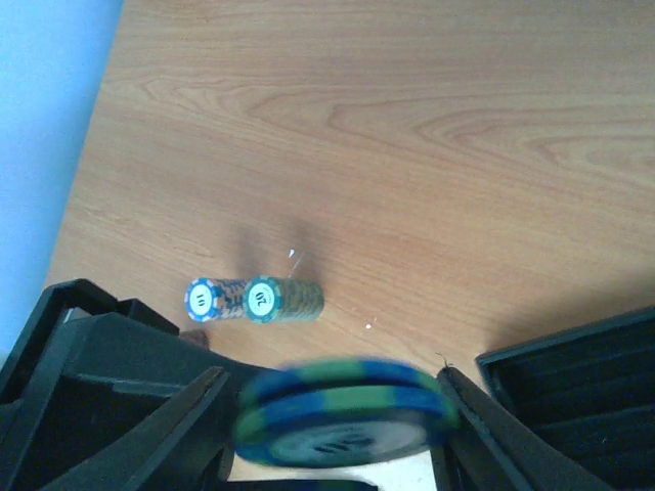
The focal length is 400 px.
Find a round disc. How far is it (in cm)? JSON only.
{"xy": [342, 427], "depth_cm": 7.2}
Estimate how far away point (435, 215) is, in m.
0.335
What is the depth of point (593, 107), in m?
0.287
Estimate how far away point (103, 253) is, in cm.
54.9
